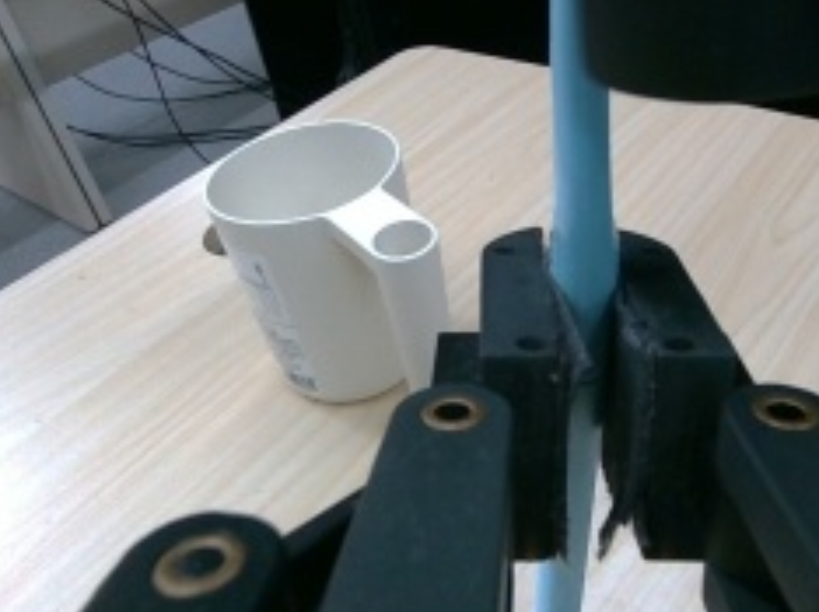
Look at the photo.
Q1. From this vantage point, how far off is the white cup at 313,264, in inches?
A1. 10.5

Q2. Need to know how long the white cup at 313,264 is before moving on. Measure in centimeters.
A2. 11.5

